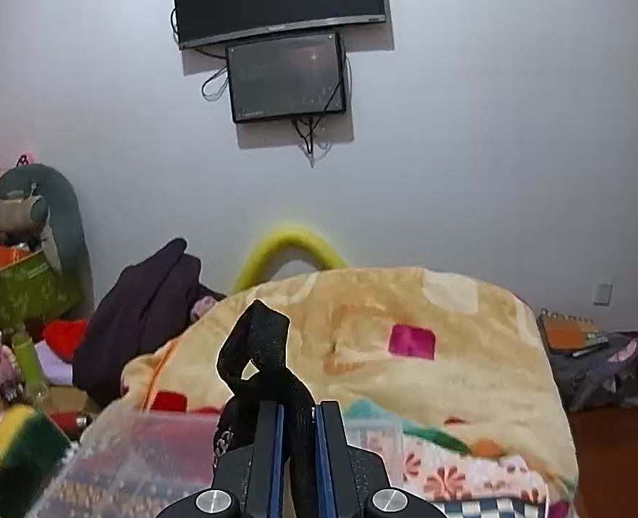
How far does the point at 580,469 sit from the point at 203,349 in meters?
1.13

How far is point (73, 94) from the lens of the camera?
1.56 m

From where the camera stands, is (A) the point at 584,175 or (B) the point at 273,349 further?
(A) the point at 584,175

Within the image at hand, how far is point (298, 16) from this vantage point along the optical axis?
133.9cm

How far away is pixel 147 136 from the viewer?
159.9cm

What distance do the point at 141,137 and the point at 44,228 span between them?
0.56 m

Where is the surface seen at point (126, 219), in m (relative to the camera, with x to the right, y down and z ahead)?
(-0.796, -0.178, 1.716)

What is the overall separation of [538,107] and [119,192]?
1.65 meters

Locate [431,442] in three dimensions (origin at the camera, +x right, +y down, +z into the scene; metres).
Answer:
(0.127, 0.200, 0.449)

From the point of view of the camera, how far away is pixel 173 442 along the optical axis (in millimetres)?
350

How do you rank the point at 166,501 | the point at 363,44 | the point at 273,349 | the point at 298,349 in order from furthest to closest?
the point at 363,44
the point at 298,349
the point at 166,501
the point at 273,349

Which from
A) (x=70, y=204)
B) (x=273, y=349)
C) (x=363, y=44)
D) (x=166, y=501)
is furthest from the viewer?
(x=70, y=204)

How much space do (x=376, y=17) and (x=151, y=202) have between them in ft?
3.60

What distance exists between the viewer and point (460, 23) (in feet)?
4.41

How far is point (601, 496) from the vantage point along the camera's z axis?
926 millimetres

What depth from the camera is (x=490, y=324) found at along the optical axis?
79.2 centimetres

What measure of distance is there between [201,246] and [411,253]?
81.0cm

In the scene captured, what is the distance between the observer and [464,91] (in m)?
1.42

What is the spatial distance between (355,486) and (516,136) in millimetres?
1613

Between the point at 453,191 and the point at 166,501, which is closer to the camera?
the point at 166,501

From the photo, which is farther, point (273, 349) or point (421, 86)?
point (421, 86)

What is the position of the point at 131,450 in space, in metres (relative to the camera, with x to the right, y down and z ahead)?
(-0.176, 0.177, 0.361)

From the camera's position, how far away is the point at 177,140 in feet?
5.22
